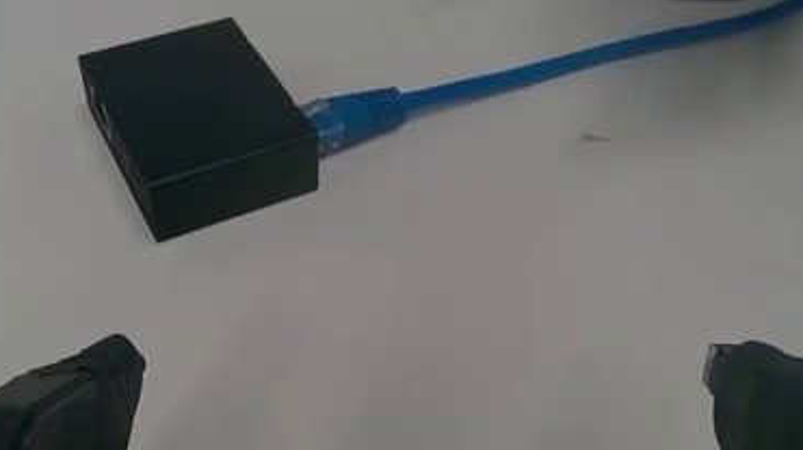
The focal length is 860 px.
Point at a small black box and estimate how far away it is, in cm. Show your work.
Position in the image: (204, 130)
Opposite edges: (113, 151), (286, 95)
Apparent size = sqrt((286 - 113)^2 + (151 - 95)^2) = 182 px
Actual size ≈ 4.5 cm
Depth = focal length * actual size / apparent size = 860 * 4.5 / 182 = 21.3 cm
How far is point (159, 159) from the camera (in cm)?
20.1
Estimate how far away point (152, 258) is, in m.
0.202
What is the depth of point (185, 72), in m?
0.220
